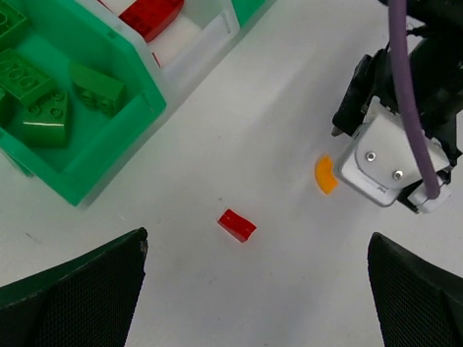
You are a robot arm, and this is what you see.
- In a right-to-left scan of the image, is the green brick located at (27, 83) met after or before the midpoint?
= after
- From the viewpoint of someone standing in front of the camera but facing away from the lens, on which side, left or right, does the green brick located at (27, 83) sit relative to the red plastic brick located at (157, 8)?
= left
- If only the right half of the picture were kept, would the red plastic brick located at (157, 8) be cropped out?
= yes
